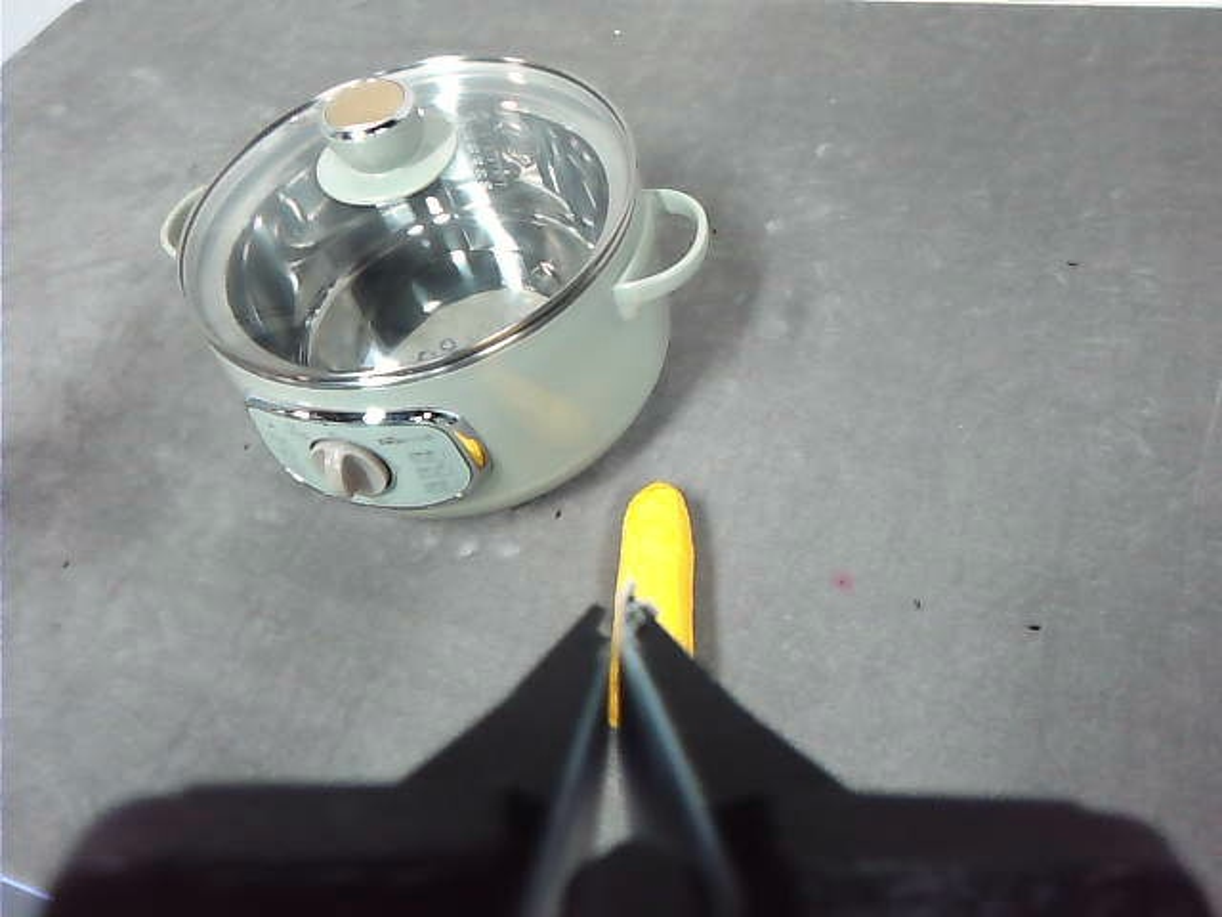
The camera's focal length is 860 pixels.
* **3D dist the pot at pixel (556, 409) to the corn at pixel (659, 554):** 0.09 m
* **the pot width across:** 0.24 m
